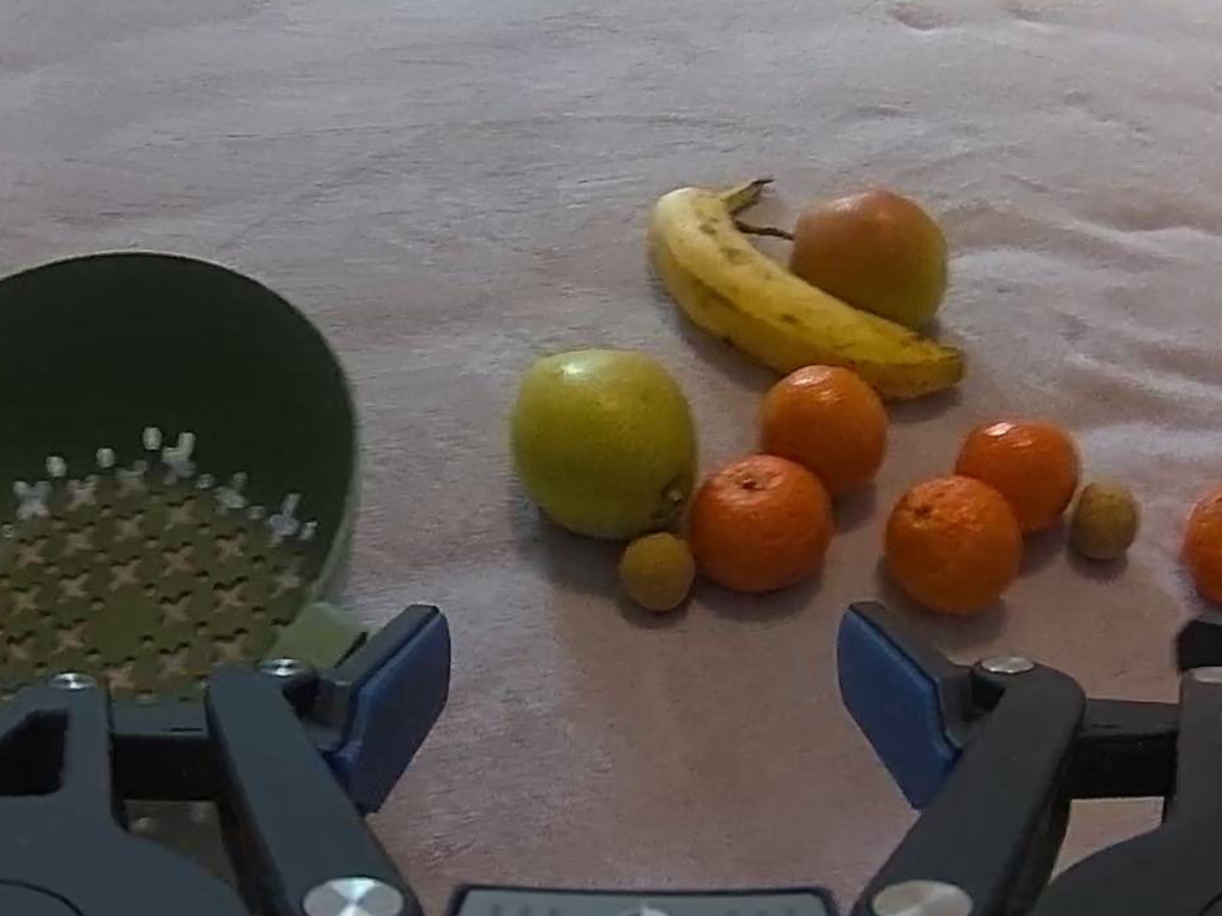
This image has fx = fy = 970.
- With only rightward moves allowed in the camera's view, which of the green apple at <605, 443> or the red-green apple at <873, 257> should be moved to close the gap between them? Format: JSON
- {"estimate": "the green apple"}
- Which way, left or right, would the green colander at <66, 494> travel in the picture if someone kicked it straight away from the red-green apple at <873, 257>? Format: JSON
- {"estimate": "left"}
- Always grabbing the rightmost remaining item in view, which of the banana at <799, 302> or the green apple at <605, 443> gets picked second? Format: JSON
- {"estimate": "the green apple"}
